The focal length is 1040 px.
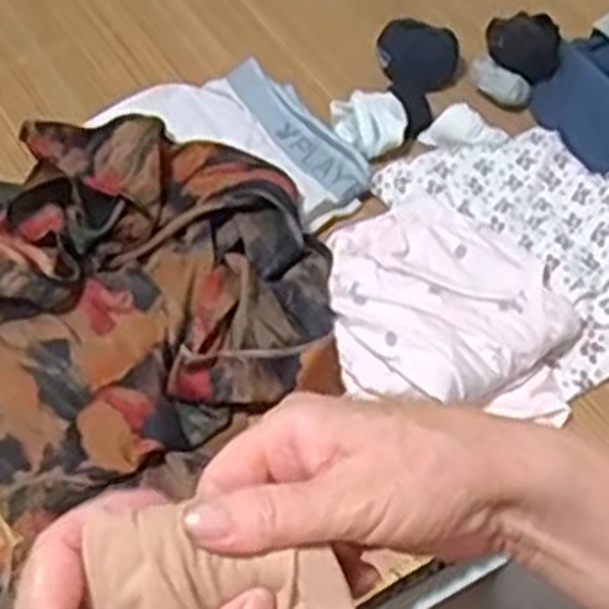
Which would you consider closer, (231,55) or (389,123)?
(389,123)

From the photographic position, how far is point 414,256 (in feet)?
2.656

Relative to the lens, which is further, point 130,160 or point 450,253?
point 130,160

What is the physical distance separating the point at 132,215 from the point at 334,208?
17.5cm

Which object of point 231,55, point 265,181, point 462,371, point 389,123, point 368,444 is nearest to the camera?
point 368,444

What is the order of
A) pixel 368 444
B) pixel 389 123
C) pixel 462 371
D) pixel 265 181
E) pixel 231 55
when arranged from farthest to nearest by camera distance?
pixel 231 55 > pixel 389 123 > pixel 265 181 > pixel 462 371 > pixel 368 444

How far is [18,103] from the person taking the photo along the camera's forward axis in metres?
1.033

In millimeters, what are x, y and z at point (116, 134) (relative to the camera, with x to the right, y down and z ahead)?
(-167, -152, 943)

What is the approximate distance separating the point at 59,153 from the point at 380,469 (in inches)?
27.18

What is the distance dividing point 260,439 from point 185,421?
41.1cm

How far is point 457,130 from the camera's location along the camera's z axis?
0.970m

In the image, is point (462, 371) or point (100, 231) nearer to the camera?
point (462, 371)

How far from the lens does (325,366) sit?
0.779m

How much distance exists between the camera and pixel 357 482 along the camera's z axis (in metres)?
0.346

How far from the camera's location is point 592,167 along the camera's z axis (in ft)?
3.066

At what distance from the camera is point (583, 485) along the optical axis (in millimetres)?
358

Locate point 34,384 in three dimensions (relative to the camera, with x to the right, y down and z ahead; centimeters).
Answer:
(-20.5, 6.1, 80.0)

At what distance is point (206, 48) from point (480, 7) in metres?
0.289

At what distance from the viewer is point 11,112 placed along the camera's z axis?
3.364 feet

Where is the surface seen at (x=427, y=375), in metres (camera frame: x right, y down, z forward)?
(0.088, 0.051, 0.735)

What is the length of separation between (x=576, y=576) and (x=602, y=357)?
0.465 meters

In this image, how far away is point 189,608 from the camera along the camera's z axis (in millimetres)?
346

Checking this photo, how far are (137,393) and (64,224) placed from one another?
0.688 feet
